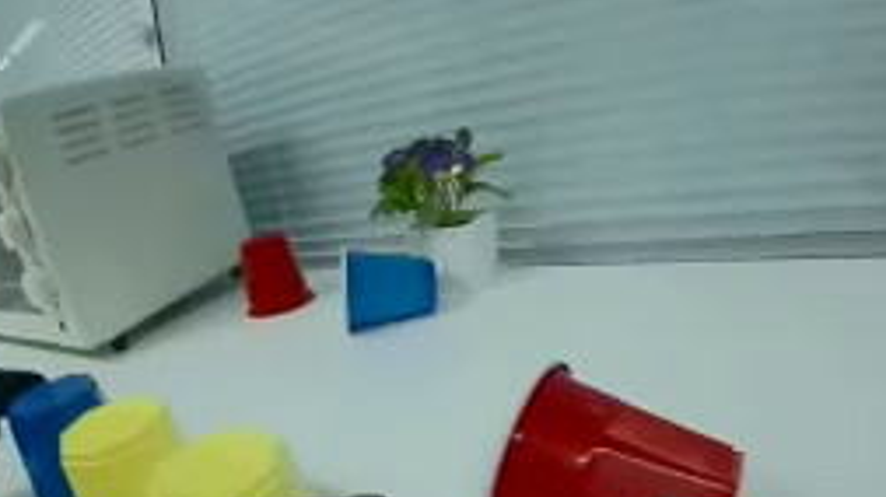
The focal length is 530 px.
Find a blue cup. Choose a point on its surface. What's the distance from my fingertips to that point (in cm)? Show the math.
Where the fingertips would meet: pixel (480, 488), depth ≈ 10.7 cm
Blue cup: pixel (386, 292), depth ≈ 42.4 cm
Ahead = object depth − fingertip depth = 42.4 − 10.7 = 31.7 cm
Right of the fingertips ≈ -9.6 cm
Down from the fingertips ≈ -1.0 cm
Total distance = √(ahead² + right² + down²) = √(31.7² + (-9.6)² + (-1.0)²) = 33.1 cm
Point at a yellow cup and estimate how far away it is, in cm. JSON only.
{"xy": [222, 477], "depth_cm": 14.3}
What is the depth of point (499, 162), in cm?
55.5
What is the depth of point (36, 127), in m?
0.38
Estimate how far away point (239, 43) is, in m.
0.64
